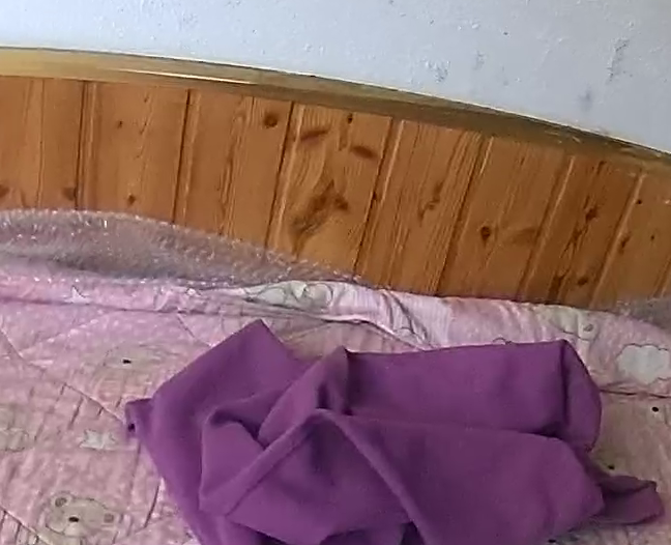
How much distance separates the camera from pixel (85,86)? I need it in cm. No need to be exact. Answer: About 61 cm.
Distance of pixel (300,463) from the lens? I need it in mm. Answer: About 465 mm.
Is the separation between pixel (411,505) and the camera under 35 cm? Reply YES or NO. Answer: NO.
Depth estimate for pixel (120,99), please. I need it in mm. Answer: About 625 mm.
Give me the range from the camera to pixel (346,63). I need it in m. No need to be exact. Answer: About 0.65 m.
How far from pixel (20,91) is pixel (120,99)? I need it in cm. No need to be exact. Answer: About 9 cm.
